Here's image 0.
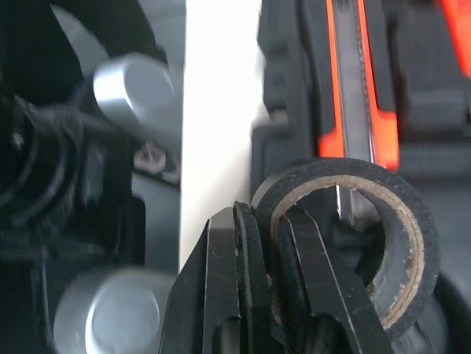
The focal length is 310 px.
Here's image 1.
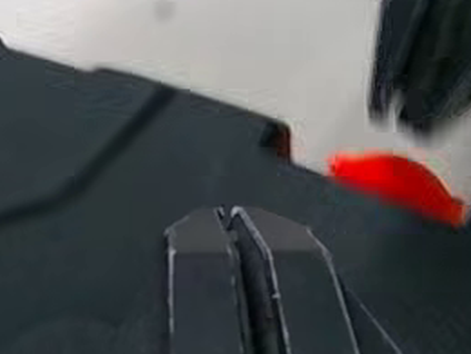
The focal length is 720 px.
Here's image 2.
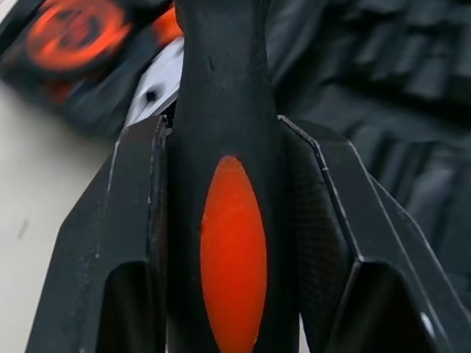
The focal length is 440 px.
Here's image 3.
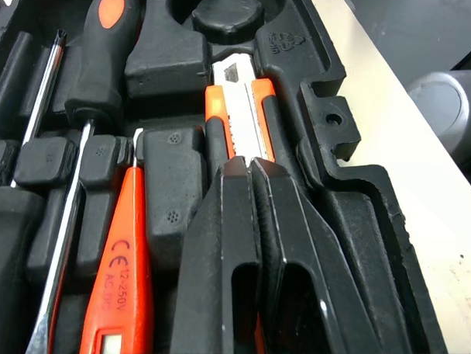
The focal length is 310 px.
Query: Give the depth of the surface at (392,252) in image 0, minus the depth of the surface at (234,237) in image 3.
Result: 2.7 cm
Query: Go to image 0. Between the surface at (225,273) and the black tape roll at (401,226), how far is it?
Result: ~5.4 cm
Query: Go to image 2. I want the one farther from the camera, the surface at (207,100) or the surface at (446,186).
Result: The surface at (446,186)
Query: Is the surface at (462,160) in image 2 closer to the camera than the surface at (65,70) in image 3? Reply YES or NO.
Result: NO
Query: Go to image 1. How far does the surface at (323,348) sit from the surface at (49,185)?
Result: ~7.9 cm
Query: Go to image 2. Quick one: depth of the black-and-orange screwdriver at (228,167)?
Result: ~7.3 cm
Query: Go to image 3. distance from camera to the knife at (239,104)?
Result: ~12.3 cm
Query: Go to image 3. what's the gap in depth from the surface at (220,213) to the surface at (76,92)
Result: ~5.1 cm
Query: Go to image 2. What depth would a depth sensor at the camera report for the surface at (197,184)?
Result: ~7.2 cm
